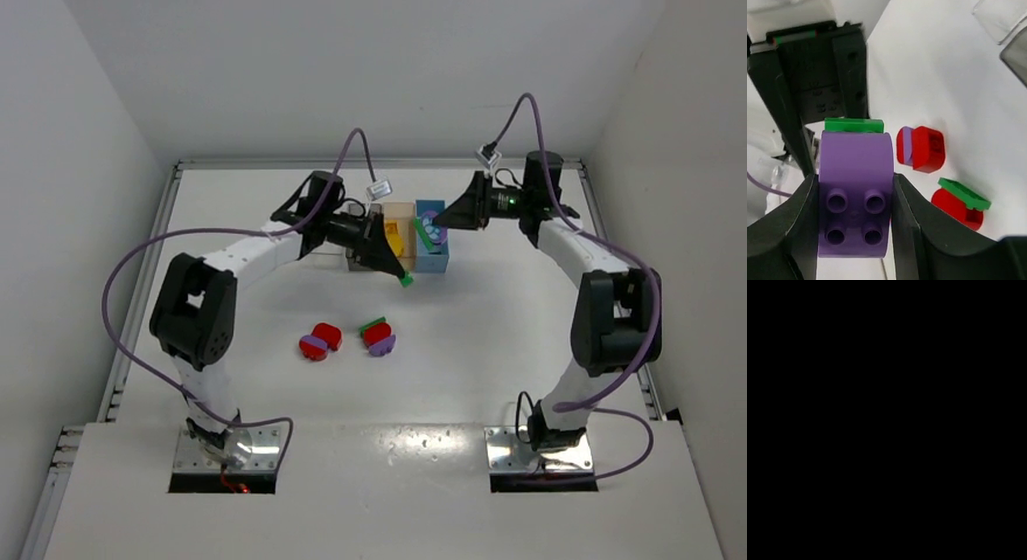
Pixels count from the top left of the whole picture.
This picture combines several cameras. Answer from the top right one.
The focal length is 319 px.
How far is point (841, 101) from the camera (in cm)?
26.8
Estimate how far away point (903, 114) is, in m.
0.58
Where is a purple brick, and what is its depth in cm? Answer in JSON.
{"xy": [852, 198], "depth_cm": 13.4}
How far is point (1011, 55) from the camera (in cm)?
33.1
